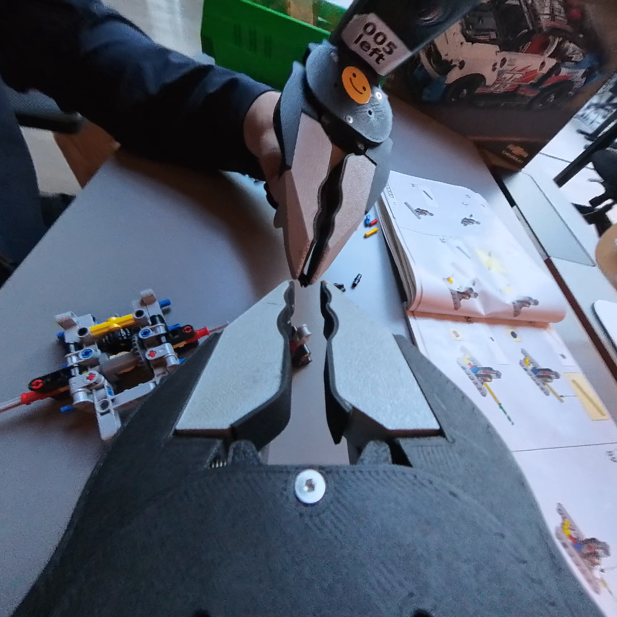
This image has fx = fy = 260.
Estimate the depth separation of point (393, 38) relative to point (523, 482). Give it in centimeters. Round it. around 10 cm
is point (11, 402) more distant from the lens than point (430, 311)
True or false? false
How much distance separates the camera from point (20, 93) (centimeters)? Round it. around 30 cm
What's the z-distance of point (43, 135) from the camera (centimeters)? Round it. around 124 cm
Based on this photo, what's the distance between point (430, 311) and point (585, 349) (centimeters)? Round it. around 21 cm
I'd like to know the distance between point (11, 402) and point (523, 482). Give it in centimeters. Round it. around 23 cm
